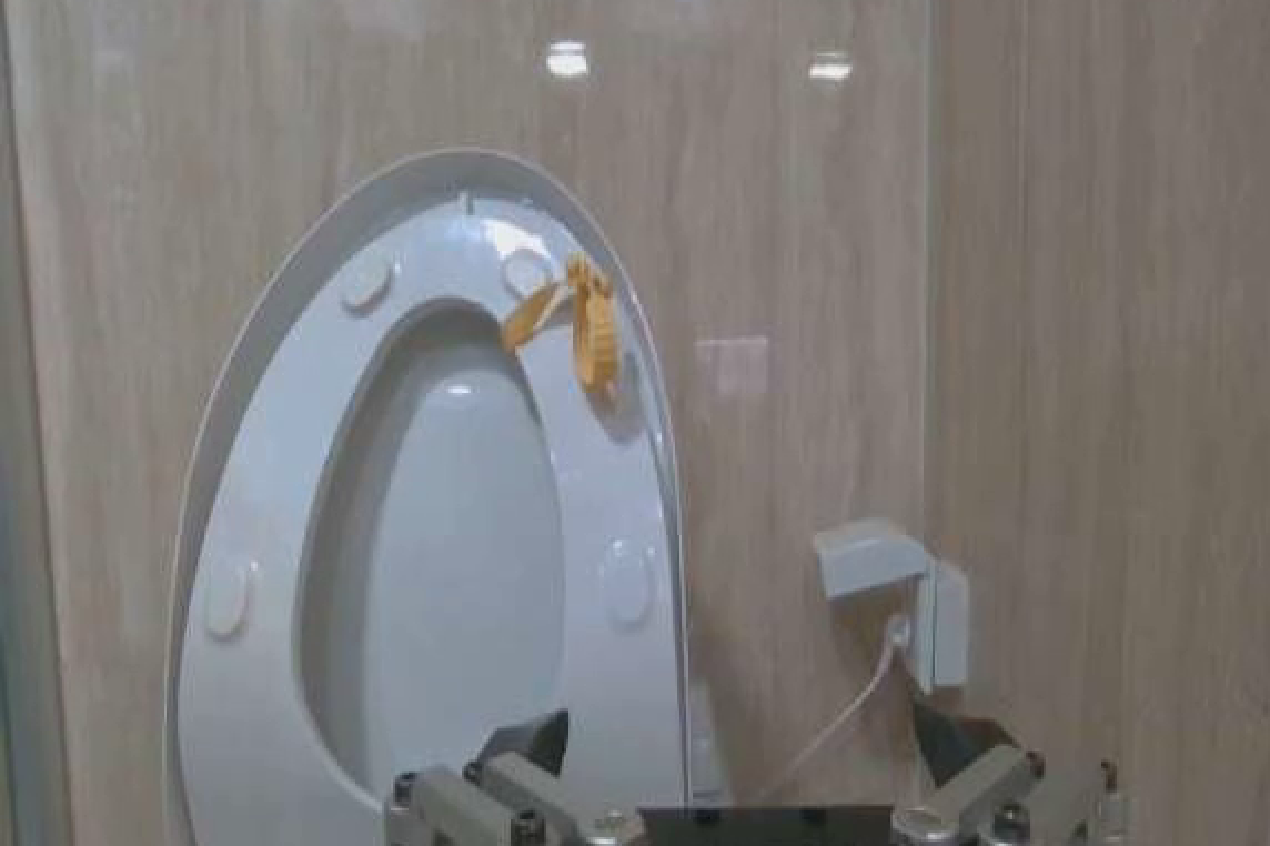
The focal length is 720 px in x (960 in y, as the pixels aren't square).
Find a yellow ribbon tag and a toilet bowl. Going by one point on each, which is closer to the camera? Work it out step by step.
Yellow ribbon tag: pixel (593, 331), depth ≈ 52.8 cm
Toilet bowl: pixel (431, 534), depth ≈ 60.1 cm
Compare the depths: 52.8 < 60.1
Closer to the camera: yellow ribbon tag
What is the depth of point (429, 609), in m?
0.598
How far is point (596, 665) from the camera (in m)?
0.526
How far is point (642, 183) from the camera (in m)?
0.858
